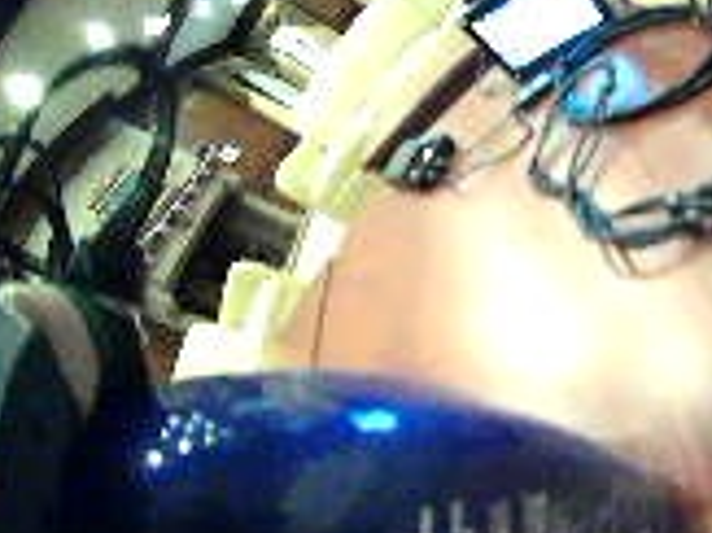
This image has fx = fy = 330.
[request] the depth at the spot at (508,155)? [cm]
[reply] 27.9 cm.
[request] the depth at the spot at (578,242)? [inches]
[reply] 6.7 in.
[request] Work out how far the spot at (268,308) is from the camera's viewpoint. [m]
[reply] 1.565 m.
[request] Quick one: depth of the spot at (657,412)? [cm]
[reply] 9.0 cm.
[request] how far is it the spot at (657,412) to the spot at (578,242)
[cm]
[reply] 11.1 cm.
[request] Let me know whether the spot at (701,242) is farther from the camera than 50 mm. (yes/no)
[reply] Yes.
